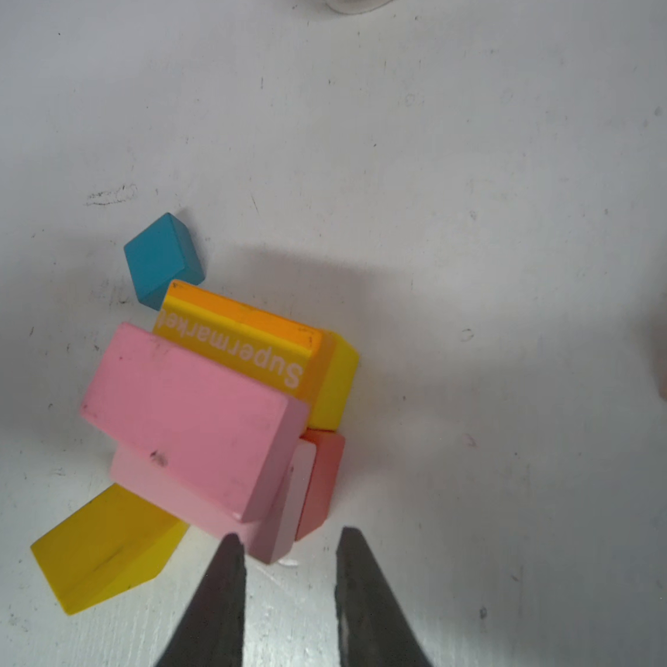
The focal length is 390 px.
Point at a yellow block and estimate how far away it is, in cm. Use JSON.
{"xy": [110, 546], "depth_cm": 13.9}
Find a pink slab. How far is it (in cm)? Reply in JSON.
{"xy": [211, 424], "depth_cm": 9.6}
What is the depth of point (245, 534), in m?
0.099
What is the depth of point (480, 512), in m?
0.117
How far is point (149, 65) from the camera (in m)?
0.222
